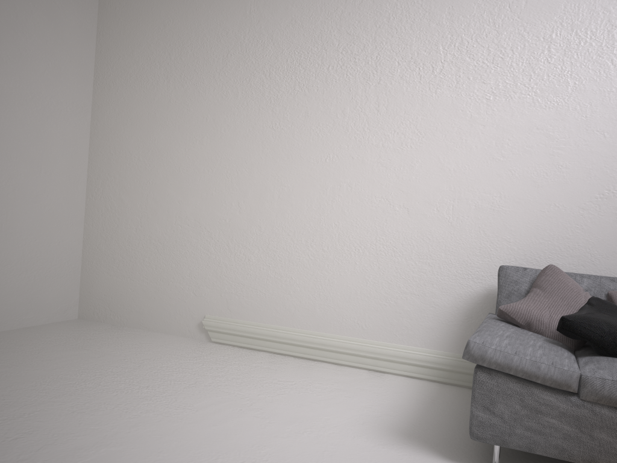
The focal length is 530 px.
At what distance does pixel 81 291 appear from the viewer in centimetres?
436

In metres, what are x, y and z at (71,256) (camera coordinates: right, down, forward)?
(-2.06, 0.19, 4.26)

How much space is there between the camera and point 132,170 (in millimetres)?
4177

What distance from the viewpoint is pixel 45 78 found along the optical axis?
3.93 meters

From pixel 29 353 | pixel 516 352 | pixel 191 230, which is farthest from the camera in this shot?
pixel 191 230

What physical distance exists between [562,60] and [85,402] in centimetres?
308

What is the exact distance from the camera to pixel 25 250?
3876 millimetres

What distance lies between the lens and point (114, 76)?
14.0 ft

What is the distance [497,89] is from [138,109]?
2.68 meters

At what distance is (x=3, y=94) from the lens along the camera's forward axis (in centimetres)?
364

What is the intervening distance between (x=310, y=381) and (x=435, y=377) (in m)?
0.78

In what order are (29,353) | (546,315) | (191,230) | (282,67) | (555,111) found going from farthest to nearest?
1. (191,230)
2. (282,67)
3. (29,353)
4. (555,111)
5. (546,315)

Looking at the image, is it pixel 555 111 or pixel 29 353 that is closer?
pixel 555 111

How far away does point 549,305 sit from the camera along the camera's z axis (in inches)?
99.6

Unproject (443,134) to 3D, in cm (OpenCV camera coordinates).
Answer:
(70, -60, 328)

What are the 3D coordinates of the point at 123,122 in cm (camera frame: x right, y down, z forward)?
(-163, -87, 421)

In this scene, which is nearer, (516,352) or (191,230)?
(516,352)

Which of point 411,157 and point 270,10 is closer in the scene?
point 411,157

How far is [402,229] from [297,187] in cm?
78

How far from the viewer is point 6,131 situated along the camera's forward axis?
12.1ft

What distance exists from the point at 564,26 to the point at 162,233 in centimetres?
304

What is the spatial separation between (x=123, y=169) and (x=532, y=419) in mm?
3466

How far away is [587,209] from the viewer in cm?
298
